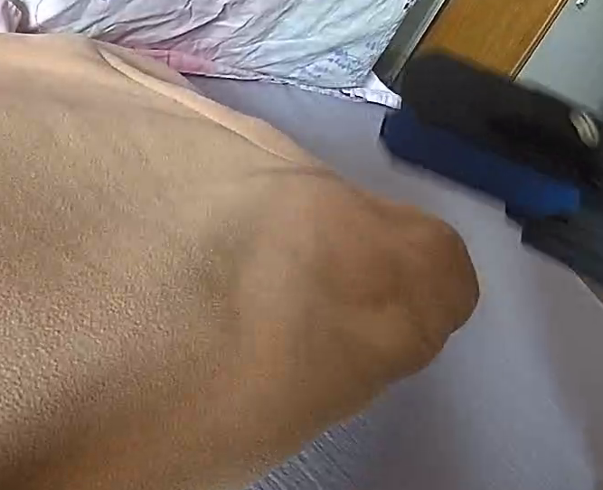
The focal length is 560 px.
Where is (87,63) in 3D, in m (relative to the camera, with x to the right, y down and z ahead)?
(-0.087, -0.082, 0.222)

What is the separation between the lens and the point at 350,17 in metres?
0.453

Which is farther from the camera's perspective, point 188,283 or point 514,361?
point 514,361

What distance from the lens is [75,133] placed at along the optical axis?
0.169m

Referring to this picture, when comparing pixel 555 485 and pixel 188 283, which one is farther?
pixel 555 485

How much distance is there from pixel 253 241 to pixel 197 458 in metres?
0.070

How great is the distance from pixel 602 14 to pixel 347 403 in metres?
2.360

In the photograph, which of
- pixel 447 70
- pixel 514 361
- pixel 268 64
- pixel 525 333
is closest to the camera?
pixel 447 70

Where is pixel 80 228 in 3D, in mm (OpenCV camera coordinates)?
(-58, -6, 142)

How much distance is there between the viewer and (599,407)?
0.357 meters

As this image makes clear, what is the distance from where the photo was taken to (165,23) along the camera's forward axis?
0.349 m

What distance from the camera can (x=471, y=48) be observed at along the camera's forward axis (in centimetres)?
170.8

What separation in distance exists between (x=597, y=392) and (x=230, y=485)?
1.156 ft

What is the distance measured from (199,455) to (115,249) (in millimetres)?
59

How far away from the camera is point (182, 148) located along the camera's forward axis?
0.617ft

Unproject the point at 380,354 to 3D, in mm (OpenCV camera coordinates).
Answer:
(23, 31, 158)

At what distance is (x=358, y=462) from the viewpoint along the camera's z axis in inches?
7.59

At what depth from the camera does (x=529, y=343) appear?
35.9 centimetres

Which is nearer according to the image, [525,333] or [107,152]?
[107,152]

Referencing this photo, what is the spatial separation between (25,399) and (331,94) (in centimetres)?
48.9

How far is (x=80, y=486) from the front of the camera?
10.3cm

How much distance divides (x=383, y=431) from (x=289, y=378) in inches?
3.51

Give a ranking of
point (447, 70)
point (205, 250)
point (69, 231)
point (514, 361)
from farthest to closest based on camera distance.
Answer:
point (514, 361), point (205, 250), point (69, 231), point (447, 70)
